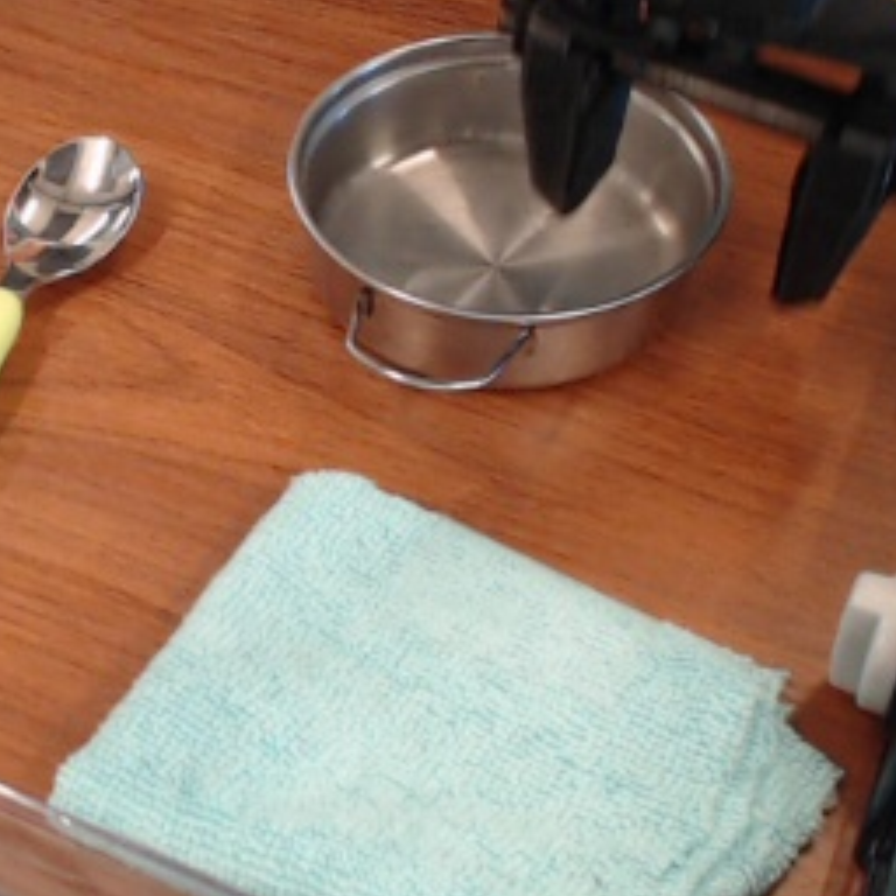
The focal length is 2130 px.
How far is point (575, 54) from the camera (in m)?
0.444
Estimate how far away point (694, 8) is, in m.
0.423
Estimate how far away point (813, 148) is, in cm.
42.8
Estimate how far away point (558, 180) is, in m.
0.470
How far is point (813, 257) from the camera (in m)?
0.442
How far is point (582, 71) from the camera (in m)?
0.446
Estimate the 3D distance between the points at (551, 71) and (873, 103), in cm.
6.7
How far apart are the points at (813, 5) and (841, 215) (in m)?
0.043
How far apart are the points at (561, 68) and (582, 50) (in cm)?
0.7
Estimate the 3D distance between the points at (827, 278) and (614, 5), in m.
0.073
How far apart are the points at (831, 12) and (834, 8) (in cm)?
0.1
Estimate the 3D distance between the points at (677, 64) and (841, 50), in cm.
3.9
